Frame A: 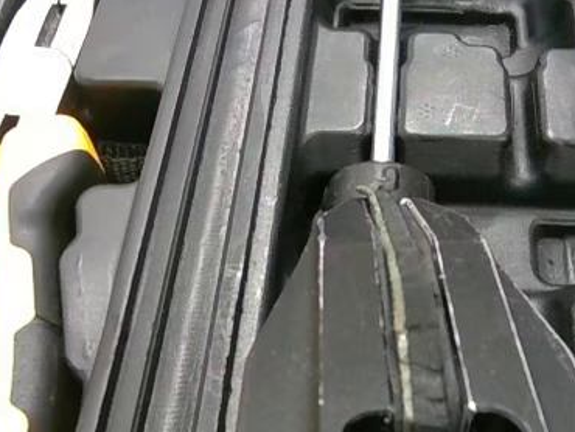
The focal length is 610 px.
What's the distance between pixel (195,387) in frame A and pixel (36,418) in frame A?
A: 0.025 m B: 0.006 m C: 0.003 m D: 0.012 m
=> A
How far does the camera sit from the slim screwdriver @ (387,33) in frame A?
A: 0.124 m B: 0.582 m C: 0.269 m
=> A
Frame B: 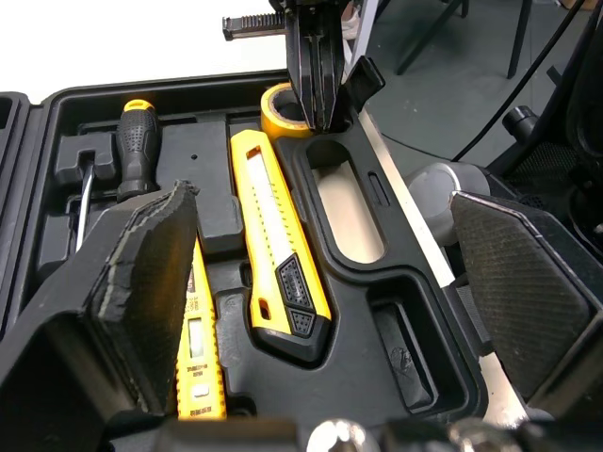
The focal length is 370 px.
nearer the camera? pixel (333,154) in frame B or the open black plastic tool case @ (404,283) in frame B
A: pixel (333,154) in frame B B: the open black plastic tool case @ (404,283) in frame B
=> B
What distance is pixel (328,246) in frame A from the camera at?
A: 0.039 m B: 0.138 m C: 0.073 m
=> C
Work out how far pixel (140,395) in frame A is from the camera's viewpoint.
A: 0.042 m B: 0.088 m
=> B
